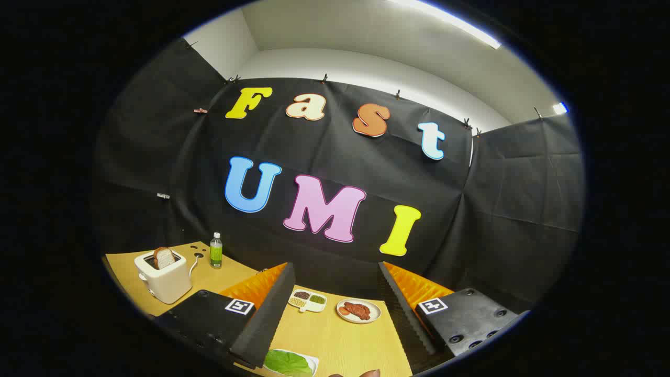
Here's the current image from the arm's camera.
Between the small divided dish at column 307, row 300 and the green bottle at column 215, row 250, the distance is 491 millimeters.
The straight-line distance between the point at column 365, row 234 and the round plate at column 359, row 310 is 417 millimeters.
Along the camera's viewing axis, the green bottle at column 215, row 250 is 607 millimeters out.
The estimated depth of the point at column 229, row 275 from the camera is 601 millimeters.
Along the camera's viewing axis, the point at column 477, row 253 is 647 millimeters out.
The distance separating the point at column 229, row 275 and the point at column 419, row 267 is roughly 973 millimeters.
